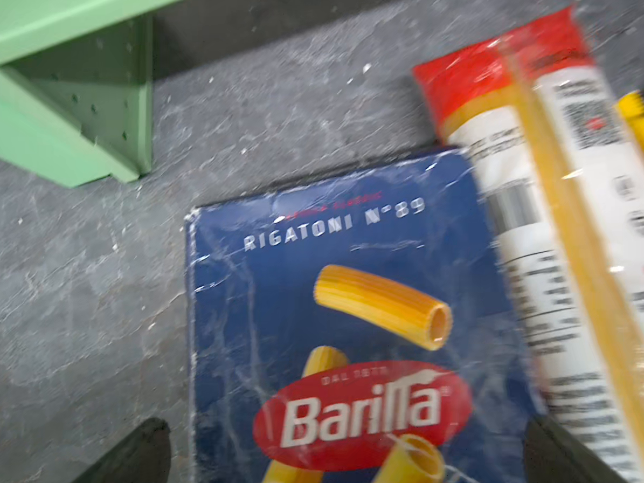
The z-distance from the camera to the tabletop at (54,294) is 11 inches.
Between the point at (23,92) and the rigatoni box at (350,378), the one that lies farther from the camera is the point at (23,92).
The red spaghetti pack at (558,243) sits 6 inches from the camera.
